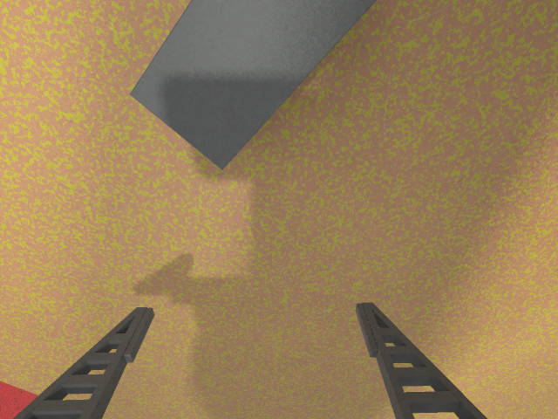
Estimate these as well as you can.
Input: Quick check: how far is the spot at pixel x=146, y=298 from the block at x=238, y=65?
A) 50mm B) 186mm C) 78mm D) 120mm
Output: B
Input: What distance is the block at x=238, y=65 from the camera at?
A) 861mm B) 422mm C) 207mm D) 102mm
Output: D
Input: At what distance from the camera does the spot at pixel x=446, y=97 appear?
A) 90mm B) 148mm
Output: B
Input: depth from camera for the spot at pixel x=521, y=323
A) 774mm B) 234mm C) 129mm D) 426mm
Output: B
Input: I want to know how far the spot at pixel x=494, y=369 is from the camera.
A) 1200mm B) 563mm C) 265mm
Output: C
